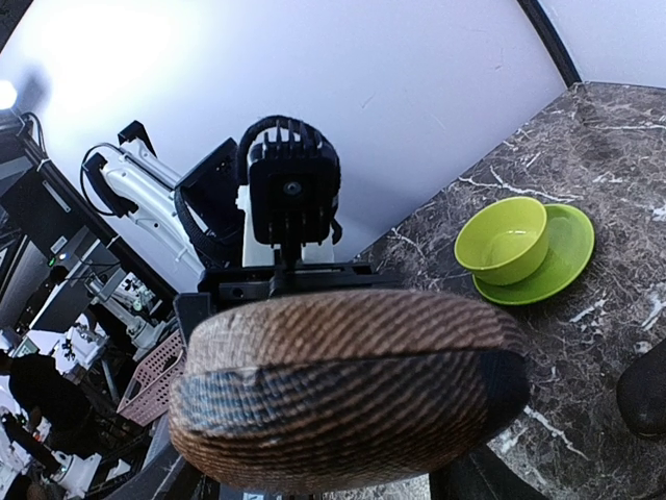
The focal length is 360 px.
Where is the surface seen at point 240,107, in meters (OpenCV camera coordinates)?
(-0.154, -0.267, 0.621)

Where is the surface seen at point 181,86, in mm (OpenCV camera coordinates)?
(-270, -312, 595)

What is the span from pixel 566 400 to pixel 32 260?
203.25 inches

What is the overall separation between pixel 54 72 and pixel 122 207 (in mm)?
461

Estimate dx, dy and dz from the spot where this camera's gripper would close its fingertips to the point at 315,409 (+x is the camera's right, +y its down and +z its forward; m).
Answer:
(-0.002, -0.028, -0.043)

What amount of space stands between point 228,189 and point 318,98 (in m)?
0.460

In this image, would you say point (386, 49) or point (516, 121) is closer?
point (386, 49)

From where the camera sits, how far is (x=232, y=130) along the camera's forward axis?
2.090 feet

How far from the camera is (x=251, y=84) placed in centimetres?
60.5

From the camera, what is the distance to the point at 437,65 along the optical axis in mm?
600

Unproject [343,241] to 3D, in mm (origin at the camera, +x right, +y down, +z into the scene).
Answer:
(42, -20, 732)

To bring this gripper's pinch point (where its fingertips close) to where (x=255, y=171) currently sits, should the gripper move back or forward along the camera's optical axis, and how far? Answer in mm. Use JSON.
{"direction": "forward", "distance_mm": 42}

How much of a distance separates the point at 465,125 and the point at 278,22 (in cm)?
41.2

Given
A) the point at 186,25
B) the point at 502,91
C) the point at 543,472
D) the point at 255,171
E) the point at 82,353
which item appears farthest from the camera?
the point at 82,353

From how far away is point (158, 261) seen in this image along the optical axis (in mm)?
740

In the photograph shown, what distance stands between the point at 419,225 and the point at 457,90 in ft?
0.940

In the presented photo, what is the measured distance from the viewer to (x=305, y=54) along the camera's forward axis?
0.587 m

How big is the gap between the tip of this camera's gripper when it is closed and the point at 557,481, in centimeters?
21.9

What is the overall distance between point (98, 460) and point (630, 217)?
122.3 centimetres

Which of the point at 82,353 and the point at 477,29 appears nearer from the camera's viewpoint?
the point at 477,29

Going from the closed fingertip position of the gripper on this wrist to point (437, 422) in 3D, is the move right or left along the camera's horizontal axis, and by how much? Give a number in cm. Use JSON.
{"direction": "right", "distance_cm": 1.8}

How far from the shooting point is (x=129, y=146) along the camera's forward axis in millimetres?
365

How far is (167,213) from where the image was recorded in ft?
1.089

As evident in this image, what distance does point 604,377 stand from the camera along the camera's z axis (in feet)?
0.684

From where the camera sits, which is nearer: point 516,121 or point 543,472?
point 543,472

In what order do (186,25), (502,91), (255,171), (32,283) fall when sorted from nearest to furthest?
(255,171) < (186,25) < (502,91) < (32,283)

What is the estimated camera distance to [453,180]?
68.7cm
